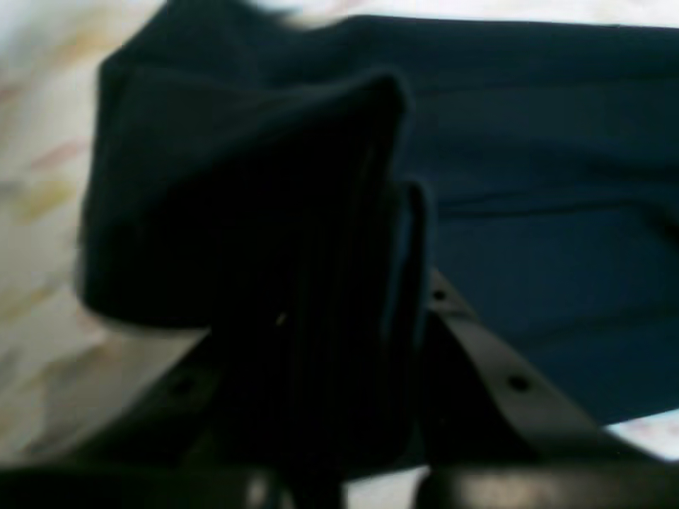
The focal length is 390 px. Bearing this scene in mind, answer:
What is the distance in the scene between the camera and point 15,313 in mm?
171

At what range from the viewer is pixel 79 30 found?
170 mm

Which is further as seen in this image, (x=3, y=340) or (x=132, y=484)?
(x=3, y=340)

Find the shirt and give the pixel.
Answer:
(566, 176)

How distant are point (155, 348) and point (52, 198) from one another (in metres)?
0.08

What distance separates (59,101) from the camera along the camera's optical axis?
0.17 m

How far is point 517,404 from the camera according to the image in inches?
2.23

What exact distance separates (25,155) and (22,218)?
2.7 centimetres

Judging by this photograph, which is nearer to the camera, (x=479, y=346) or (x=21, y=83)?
(x=479, y=346)

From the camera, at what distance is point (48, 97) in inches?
6.66

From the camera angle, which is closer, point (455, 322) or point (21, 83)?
point (455, 322)

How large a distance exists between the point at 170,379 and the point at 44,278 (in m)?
0.15

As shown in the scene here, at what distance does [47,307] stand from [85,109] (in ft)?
0.29

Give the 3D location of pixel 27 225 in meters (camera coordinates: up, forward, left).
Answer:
(0.012, 0.170, 0.134)

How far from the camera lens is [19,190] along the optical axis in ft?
0.55

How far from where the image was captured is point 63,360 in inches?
6.90

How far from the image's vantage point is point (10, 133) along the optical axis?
167mm

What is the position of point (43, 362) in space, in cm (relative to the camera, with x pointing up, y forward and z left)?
(-4.8, 17.4, 13.1)
